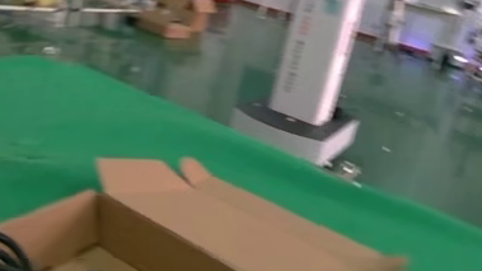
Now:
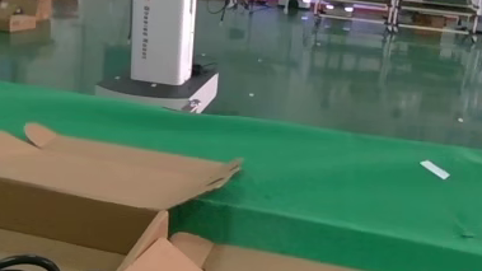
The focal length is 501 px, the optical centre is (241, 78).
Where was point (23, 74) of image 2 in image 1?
[168, 79]
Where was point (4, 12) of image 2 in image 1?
[165, 18]
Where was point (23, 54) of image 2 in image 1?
[171, 60]
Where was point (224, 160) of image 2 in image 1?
[381, 251]
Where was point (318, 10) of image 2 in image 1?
[472, 72]
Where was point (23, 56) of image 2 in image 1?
[172, 63]
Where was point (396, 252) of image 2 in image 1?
out of view
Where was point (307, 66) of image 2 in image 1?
[447, 128]
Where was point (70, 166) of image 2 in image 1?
[222, 219]
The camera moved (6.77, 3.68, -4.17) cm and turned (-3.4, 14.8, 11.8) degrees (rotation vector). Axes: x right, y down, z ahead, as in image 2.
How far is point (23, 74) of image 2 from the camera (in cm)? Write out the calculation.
Same point in image 1: (168, 79)
Lens distortion: small
Without the rotation = (168, 79) rotated by (3.4, -14.8, -11.8) degrees = (27, 78)
Parallax in x = 27 - 23 = 4 px, too small to triangulate
Depth by eye ≈ 352.2 cm
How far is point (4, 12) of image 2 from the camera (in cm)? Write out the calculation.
Same point in image 1: (165, 18)
Lens distortion: small
Without the rotation = (165, 18) rotated by (3.4, -14.8, -11.8) degrees = (8, 14)
Parallax in x = 8 - 4 = 4 px, too small to triangulate
Depth by eye ≈ 471.5 cm
